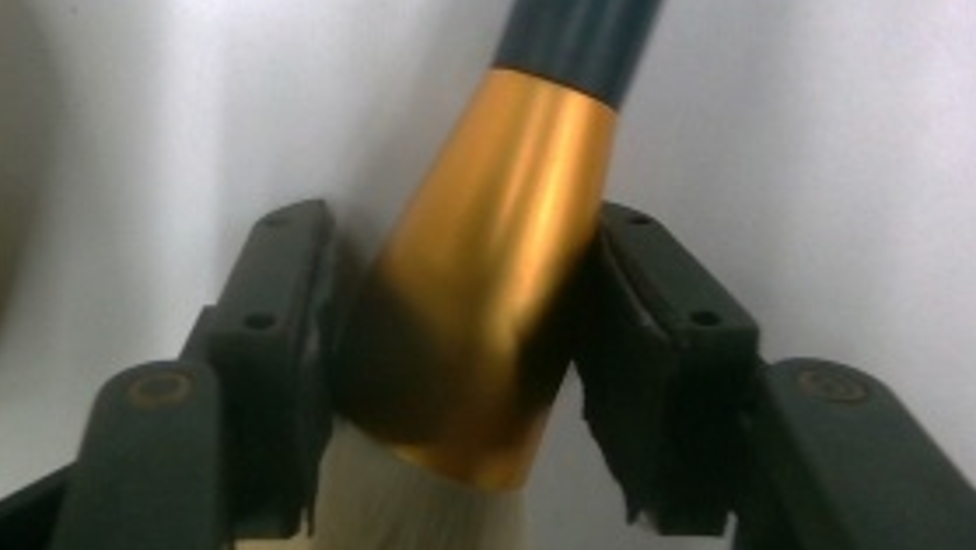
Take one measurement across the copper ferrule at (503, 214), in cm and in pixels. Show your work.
True size ≈ 4.2 cm
Edge pixels: (414, 461), (552, 82)
Size in the image = √((552 - 414)² + (461 - 82)²) = 403 px
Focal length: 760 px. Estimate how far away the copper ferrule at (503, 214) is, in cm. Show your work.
Distance = focal length × true size / size in the image = 760 × 4.2 / 403 = 7.9 cm
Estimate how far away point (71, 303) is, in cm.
10.8
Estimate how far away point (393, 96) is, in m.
0.10
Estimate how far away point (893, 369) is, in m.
0.11
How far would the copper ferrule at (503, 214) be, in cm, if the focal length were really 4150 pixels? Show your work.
Distance = focal length × true size / size in the image = 4150 × 4.2 / 403 = 43.3 cm
